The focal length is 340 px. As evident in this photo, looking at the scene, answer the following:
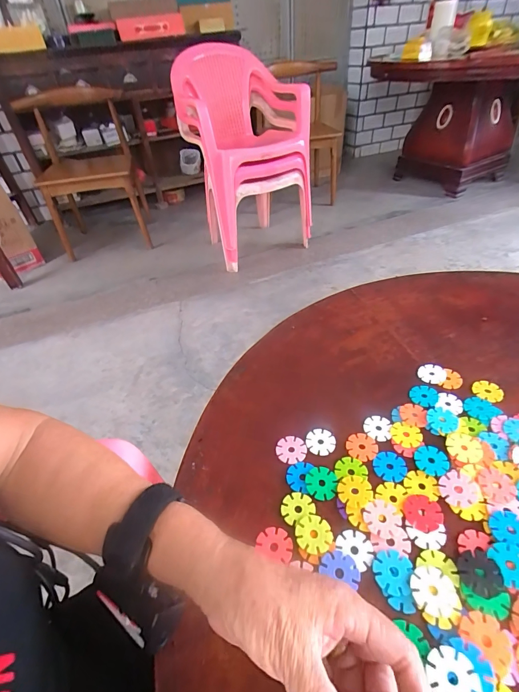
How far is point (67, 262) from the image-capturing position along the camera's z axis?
177.3 centimetres

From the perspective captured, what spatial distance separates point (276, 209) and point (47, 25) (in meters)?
1.428

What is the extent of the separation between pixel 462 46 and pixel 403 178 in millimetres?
713

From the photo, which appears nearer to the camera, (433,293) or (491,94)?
(433,293)

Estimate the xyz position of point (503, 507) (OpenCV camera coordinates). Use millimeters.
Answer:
(217, 143, 303)

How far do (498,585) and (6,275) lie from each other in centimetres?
194.3

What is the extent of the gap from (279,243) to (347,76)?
1.429 metres

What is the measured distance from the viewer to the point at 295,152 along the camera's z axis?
4.655 feet

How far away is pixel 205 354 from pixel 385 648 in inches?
43.89

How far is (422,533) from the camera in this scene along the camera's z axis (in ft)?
0.972

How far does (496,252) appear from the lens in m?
1.560

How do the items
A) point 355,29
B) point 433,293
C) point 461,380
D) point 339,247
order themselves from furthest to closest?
point 355,29
point 339,247
point 433,293
point 461,380

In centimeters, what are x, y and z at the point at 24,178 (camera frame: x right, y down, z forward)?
(-135.5, -96.7, 196.3)

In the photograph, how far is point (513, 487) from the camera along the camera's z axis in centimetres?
31.3

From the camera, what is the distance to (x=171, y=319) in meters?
1.382

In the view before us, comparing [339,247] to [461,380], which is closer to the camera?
[461,380]

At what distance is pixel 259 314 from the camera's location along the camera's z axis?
137.8 centimetres

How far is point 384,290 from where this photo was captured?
22.41 inches

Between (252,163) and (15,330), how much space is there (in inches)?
47.01

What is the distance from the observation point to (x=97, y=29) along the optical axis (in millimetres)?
1661

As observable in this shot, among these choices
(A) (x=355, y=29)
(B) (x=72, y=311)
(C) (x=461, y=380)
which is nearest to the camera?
(C) (x=461, y=380)

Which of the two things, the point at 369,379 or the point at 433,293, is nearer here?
the point at 369,379

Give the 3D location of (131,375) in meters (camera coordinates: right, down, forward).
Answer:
(-0.446, 0.104, 1.188)
